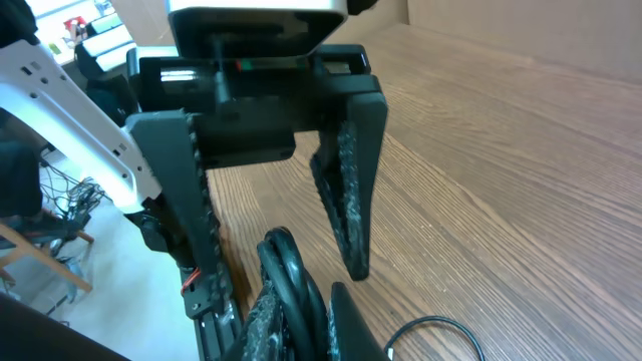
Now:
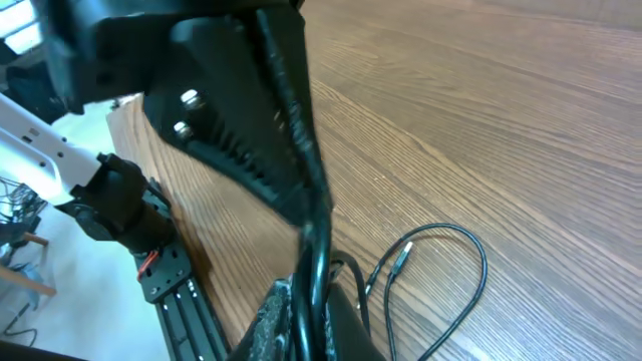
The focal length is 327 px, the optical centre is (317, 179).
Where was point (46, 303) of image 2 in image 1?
[82, 298]
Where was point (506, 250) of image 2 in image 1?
[559, 322]
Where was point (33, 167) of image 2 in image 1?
[116, 178]
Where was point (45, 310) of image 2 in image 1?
[80, 304]
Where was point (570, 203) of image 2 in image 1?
[637, 282]
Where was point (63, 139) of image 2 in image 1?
[143, 155]
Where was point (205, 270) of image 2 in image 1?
[244, 293]
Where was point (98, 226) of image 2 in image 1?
[159, 237]
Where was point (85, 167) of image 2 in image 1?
[157, 182]
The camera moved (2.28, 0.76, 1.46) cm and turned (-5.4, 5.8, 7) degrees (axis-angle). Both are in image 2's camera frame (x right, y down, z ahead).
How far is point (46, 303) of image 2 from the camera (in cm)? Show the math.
In image 1: (82, 298)
Lens distortion: small
Corrected for the turn = (82, 298) rotated by (5.4, -5.8, -7) degrees = (53, 303)
Disparity in x = 53 − 46 = 7 px, too small to triangulate
Depth by eye ≈ 141.5 cm
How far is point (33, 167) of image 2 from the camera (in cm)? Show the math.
In image 1: (116, 178)
Lens distortion: small
Corrected for the turn = (116, 178) rotated by (5.4, -5.8, -7) degrees = (67, 174)
Disparity in x = 67 − 33 = 34 px
Pixels from centre = 67 − 317 = -250 px
Depth = (focal length × move right − pixels from centre × move ahead) / disparity = (327 × 2.28 − (-250) × 1.46) / 34 = (745.56 − (-365)) / 34 = 1110.56 / 34 = 32.7 cm
